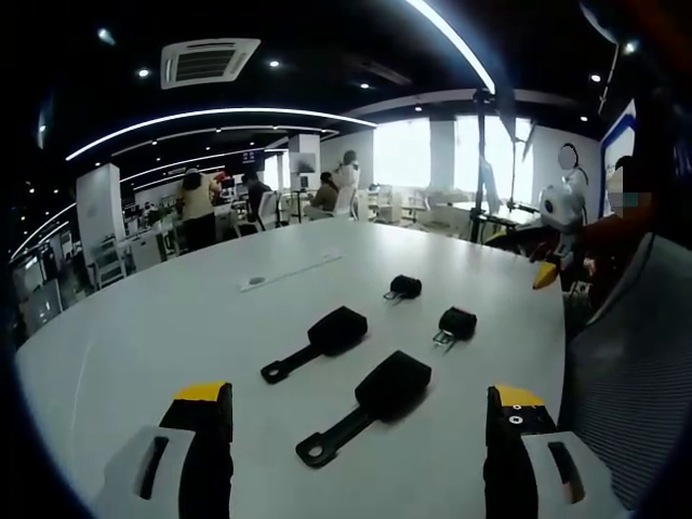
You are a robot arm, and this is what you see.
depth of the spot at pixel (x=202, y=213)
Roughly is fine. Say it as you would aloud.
One thousand eight hundred ninety-six millimetres.
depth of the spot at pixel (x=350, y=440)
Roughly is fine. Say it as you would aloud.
One hundred seventy millimetres.
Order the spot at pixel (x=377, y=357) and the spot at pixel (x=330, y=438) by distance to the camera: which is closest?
The spot at pixel (x=330, y=438).
